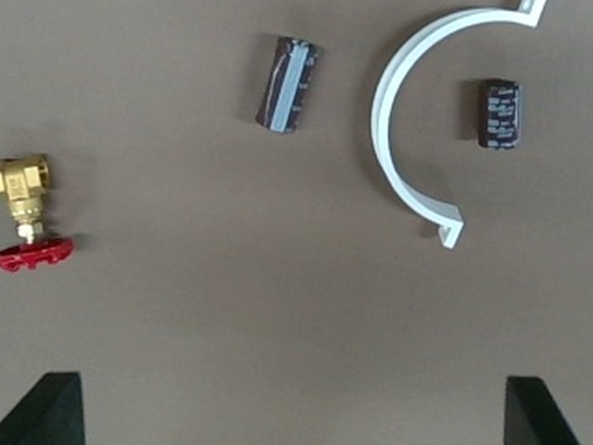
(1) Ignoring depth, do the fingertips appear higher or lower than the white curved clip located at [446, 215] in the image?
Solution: lower
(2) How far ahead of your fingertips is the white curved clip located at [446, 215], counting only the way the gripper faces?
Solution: roughly 37.6 cm
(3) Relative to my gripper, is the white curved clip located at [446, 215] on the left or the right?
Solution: right
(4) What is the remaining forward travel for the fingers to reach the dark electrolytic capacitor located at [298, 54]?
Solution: roughly 32.2 cm
